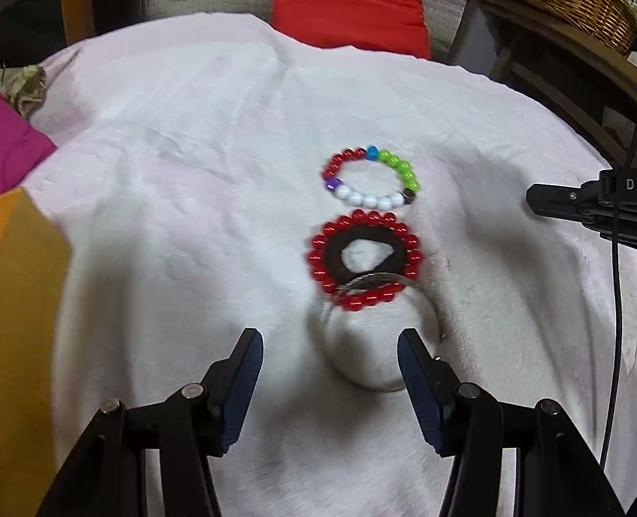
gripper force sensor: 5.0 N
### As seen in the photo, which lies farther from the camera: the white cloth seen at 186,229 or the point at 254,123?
point at 254,123

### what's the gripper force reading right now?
5.0 N

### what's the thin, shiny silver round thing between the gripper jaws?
a metal bangle or ring

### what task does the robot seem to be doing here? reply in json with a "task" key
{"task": "picking up or placing bracelets on a white cloth"}

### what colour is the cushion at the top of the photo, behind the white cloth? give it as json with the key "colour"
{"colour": "red"}

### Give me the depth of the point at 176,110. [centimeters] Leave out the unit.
25.8

